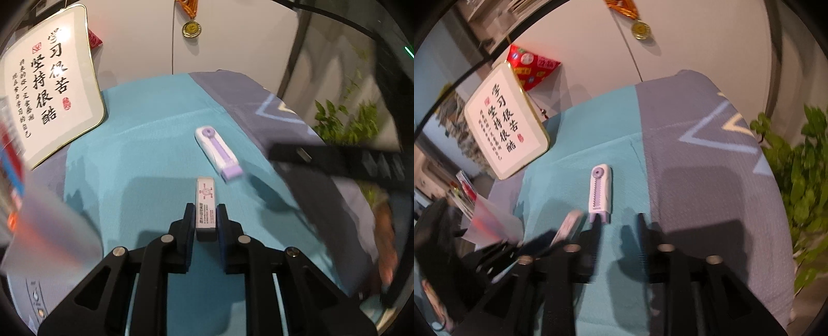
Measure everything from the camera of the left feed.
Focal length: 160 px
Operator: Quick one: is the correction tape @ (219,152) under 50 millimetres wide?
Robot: yes
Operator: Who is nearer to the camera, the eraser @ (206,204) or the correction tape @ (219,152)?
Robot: eraser
